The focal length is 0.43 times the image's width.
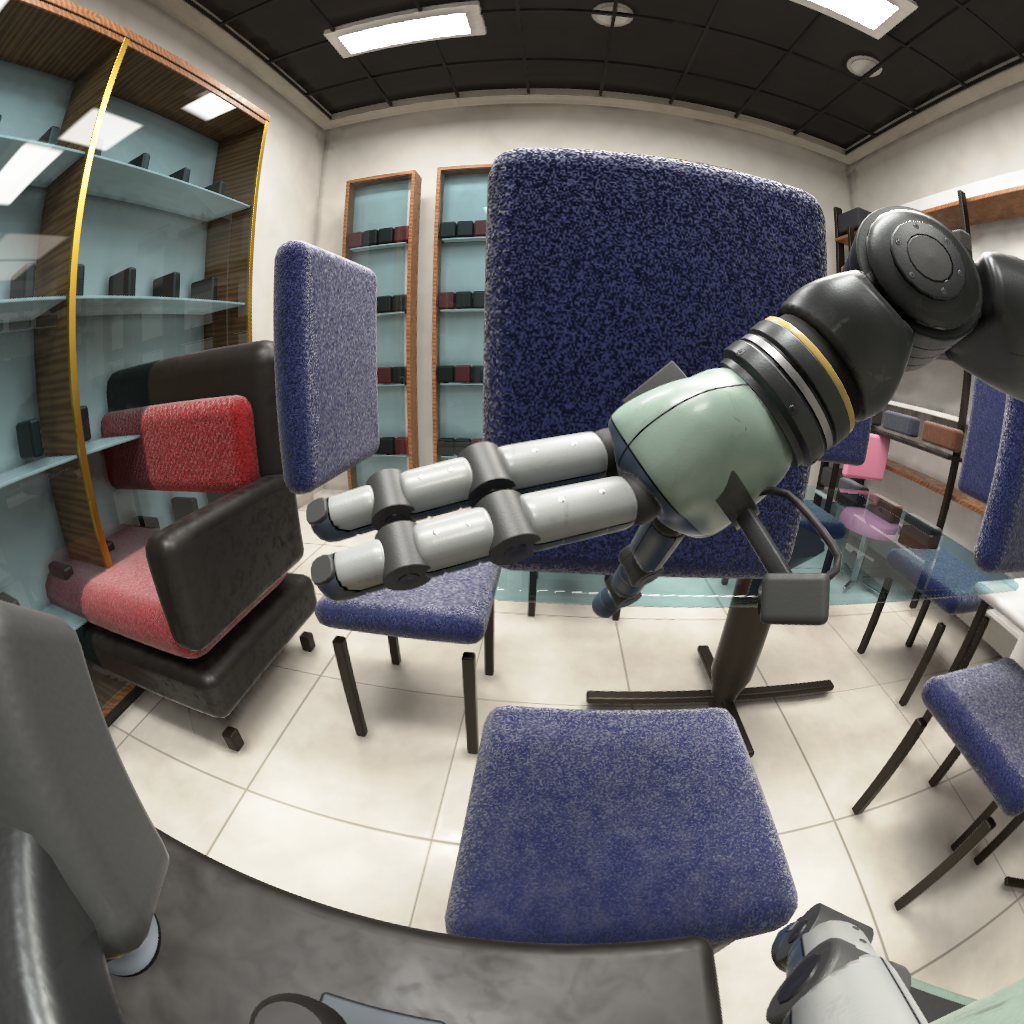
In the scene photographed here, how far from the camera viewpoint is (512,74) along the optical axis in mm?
2202

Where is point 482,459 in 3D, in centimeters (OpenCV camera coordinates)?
(-1.0, -1.8, 14.7)

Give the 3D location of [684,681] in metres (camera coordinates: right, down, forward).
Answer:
(0.684, 0.672, 1.563)

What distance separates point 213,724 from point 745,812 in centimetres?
162.6

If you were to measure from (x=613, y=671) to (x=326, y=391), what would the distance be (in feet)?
4.693

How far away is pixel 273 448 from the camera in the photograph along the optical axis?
4.397 feet

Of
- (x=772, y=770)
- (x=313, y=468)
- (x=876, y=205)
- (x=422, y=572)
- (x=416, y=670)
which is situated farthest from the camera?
(x=876, y=205)

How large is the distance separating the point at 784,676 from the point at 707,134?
4060 mm

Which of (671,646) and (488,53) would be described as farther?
(488,53)

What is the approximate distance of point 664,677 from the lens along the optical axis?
5.232 ft

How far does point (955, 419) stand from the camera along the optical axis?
4.937 feet

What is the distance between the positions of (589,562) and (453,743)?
100.4cm

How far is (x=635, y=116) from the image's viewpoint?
251.7 centimetres

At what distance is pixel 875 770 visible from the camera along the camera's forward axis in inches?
37.96

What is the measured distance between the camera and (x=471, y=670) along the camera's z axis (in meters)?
1.117

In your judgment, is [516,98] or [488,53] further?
[516,98]

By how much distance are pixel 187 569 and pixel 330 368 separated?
63.1 cm

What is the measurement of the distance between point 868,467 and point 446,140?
4.049 metres

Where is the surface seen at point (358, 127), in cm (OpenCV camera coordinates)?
(-137.7, -345.0, 269.9)

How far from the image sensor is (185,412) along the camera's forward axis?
1.244 m

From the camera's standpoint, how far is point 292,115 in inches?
86.22

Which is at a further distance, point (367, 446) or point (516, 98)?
point (516, 98)

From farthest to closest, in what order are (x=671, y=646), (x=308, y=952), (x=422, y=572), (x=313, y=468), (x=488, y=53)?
(x=488, y=53), (x=671, y=646), (x=313, y=468), (x=308, y=952), (x=422, y=572)
